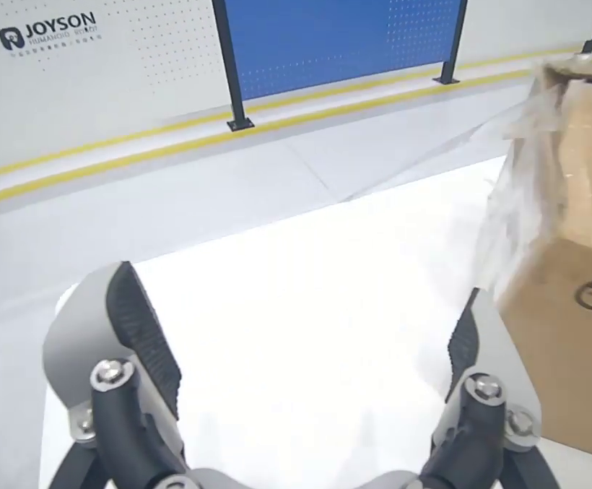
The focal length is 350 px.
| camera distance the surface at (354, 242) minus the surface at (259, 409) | 128 mm. |
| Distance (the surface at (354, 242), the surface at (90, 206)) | 1576 mm. |
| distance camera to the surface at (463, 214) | 399 mm. |
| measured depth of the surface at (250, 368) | 276 mm. |
